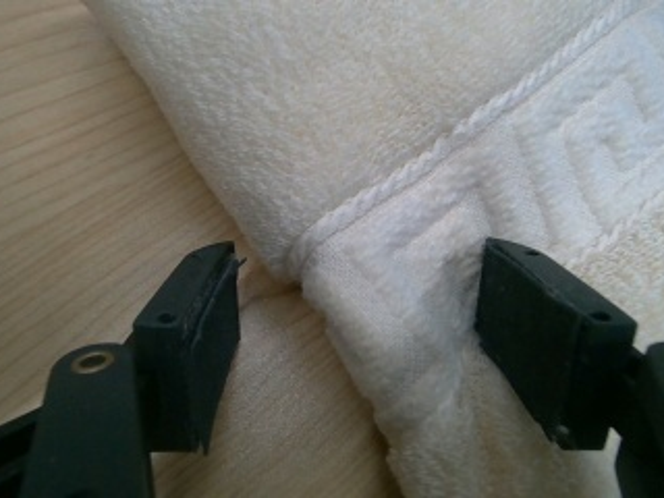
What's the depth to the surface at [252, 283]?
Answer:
0.110 m
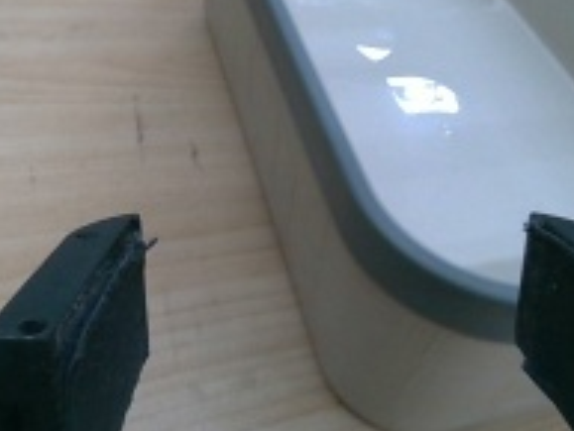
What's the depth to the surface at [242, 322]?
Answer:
0.218 m
